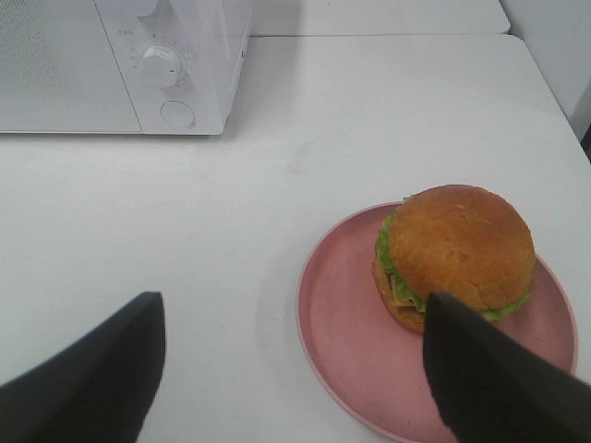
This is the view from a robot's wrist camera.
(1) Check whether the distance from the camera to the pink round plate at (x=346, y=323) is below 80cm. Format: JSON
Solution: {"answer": true}
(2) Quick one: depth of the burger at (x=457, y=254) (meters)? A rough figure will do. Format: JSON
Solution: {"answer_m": 0.30}
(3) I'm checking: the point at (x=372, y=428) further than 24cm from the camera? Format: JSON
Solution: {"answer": true}
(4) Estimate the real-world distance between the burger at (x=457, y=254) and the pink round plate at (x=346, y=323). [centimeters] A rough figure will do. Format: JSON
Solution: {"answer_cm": 11}
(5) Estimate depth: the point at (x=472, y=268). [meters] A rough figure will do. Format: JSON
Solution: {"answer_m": 0.30}
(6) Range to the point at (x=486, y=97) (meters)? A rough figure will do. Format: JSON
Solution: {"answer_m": 0.58}
